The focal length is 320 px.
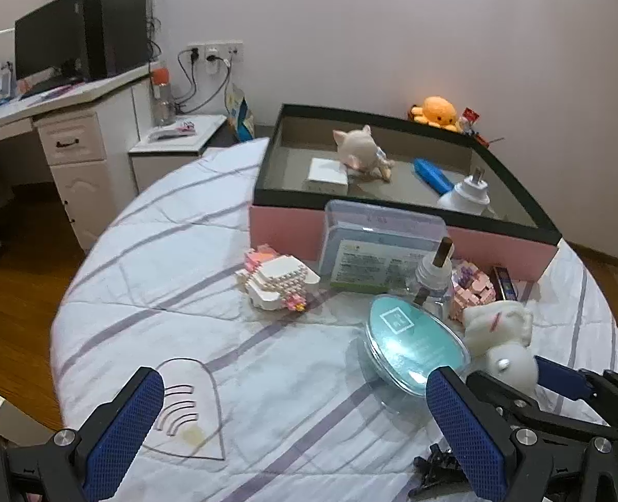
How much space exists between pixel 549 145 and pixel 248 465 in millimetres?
1844

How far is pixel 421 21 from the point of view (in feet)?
3.248

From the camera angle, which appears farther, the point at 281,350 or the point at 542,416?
the point at 281,350

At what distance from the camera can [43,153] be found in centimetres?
138.4

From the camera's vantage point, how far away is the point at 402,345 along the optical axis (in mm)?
160

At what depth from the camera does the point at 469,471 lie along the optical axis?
0.064 m

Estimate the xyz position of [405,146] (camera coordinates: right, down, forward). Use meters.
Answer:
(0.134, -0.146, 0.412)

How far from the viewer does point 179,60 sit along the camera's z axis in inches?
44.02

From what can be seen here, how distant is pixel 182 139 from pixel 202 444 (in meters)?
1.159

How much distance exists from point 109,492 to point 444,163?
1.588 ft

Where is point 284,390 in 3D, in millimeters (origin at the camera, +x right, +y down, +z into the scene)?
(-13, 76, 162)

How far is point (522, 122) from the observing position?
1204 mm

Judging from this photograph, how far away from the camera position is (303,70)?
1.175 m

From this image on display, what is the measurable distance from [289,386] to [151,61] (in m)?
1.434

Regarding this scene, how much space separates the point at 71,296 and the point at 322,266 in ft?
0.628

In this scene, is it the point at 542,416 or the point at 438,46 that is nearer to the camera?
the point at 542,416

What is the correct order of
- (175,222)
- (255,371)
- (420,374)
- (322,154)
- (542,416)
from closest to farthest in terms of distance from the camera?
1. (542,416)
2. (420,374)
3. (255,371)
4. (175,222)
5. (322,154)

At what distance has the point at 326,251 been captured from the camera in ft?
0.663

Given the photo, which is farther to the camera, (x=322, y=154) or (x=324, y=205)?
(x=322, y=154)

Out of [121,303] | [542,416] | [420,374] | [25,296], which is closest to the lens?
[542,416]

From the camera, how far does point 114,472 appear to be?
0.192 ft

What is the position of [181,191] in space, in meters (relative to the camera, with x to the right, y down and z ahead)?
(-0.128, -0.062, 0.302)

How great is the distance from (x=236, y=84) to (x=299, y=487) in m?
1.409
